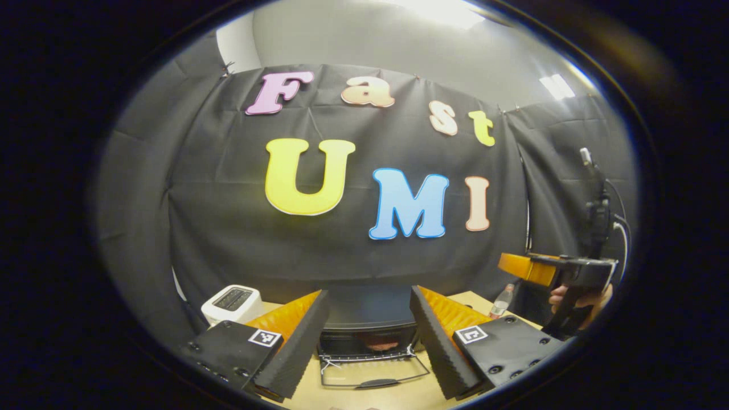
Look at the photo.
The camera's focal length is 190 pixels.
**nearer the camera? the plastic bottle @ column 501, row 302 or the white toaster @ column 233, row 302**
It looks like the white toaster is nearer.

**How far away from the viewer does the spot at pixel column 349, row 78 sit?**
Estimated at 698 mm.

**How far away does the black electric oven @ column 367, row 311 sit from the point where this was shot?**
Looks like 408 mm.

**Next, the distance between the black electric oven @ column 367, row 311 and the white toaster @ column 233, row 302.**
They're about 398 mm apart.

**What's the camera depth reading for the spot at pixel column 318, row 318?**
Close to 111 mm.

